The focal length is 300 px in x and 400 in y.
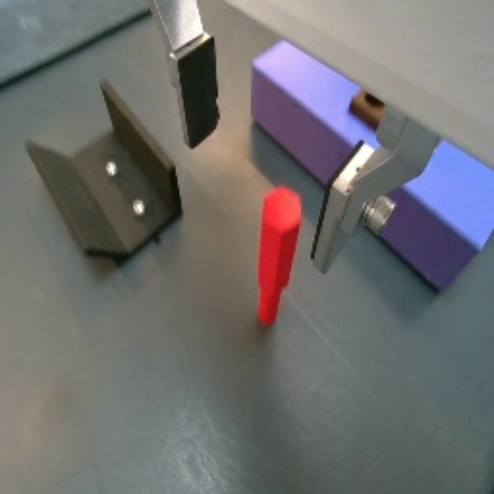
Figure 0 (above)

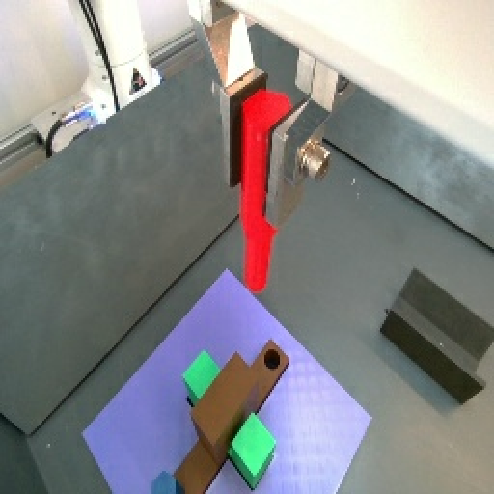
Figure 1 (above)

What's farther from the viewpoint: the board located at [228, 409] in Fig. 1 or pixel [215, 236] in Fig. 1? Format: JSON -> {"result": "pixel [215, 236] in Fig. 1"}
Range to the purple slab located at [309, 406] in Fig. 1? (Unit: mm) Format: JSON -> {"result_mm": 345}
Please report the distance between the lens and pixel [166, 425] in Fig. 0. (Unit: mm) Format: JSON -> {"result_mm": 208}
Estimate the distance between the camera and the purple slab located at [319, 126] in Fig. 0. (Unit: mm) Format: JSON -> {"result_mm": 270}
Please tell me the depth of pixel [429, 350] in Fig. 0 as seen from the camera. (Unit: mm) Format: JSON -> {"result_mm": 232}
